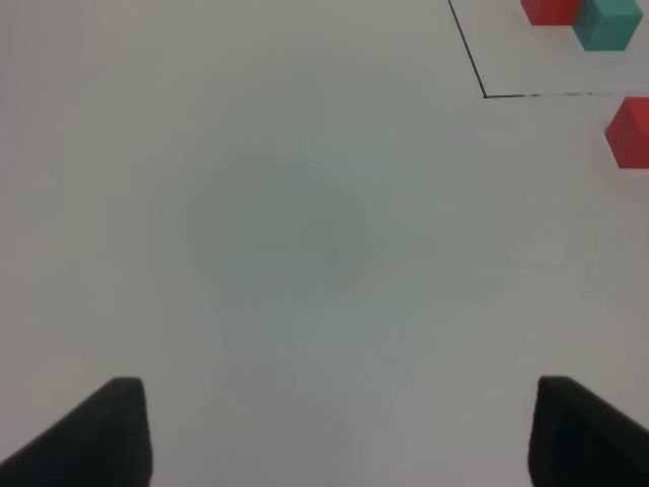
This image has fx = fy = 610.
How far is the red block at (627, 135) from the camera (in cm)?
42.7
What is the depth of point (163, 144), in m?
0.445
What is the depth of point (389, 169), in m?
0.438
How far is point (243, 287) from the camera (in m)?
0.378
